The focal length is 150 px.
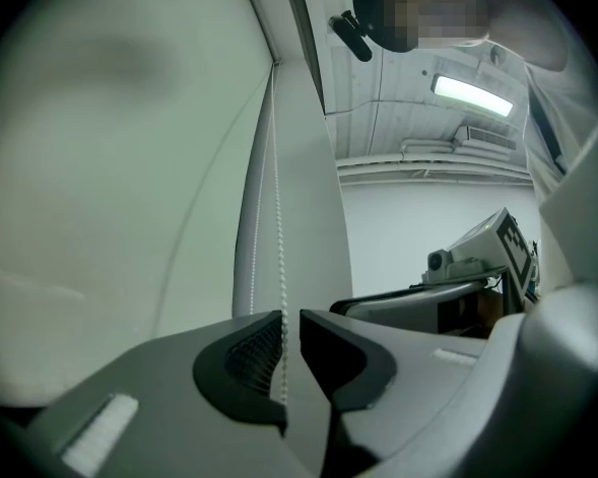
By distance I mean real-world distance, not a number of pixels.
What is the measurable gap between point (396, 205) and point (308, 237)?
6.973 ft

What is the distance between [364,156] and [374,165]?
181 millimetres

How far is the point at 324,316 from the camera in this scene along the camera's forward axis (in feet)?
0.291

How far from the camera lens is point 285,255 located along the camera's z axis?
291 millimetres

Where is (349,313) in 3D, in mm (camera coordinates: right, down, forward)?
(31, 45, 85)

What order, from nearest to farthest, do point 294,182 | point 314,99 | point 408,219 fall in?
point 294,182, point 314,99, point 408,219

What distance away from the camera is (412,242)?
1737mm

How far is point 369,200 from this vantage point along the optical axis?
1986mm

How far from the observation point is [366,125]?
4.867 feet

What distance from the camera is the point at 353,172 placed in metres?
1.745

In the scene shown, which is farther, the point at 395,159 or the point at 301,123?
the point at 395,159

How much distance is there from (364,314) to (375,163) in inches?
81.33

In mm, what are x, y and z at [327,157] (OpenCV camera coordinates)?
(69, -194, 339)

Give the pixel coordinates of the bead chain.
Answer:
[279,233]

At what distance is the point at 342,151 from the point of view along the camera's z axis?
1909 millimetres

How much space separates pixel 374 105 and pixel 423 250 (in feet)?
5.930

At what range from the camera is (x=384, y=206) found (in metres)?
1.923

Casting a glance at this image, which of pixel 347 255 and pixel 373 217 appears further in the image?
pixel 373 217
